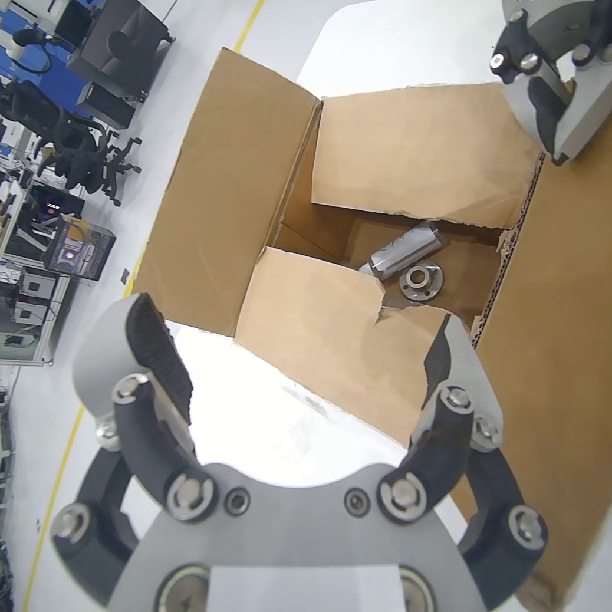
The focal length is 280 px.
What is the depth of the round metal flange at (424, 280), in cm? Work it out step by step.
Physical span ~ 5.7 cm
Endpoints: (403, 294), (441, 270)
Span in pixels = sqrt((441 - 403)**2 + (294 - 270)**2) = 45 px
Depth = focal length * physical span / span in pixels = 280 * 5.7 / 45 = 35.5 cm
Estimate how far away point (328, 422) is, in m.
0.424
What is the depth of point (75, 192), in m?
3.419
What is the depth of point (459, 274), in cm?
35.5
